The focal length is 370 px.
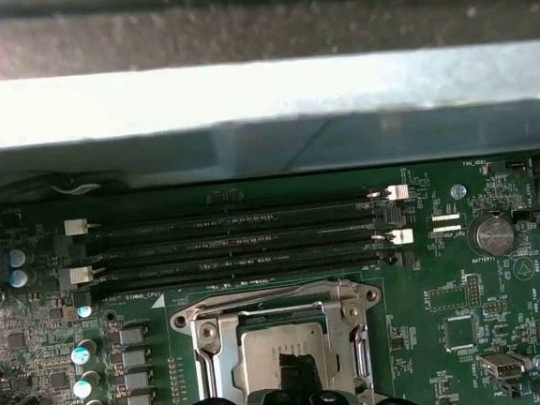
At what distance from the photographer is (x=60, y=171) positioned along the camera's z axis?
0.14 m

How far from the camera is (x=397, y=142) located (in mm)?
132

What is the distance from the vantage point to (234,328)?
0.556ft

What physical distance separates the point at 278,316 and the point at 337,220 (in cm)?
5.4

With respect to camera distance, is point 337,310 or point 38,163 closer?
point 38,163

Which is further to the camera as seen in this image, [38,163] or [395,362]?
[395,362]

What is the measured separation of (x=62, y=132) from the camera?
31 mm

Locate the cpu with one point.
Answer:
(288, 353)

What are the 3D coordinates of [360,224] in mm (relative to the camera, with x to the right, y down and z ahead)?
(44, 11, 181)

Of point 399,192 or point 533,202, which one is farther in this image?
point 533,202

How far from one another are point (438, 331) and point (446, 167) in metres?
0.08

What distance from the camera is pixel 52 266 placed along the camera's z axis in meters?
0.17

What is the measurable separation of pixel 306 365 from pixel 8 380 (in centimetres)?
13.8

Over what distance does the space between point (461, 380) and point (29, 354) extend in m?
0.21

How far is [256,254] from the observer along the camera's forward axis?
0.580ft

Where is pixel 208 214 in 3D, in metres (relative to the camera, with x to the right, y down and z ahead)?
(-0.029, 0.006, 0.176)

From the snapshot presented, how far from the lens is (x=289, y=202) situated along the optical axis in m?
0.18

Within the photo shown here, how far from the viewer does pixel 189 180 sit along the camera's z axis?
0.583 ft
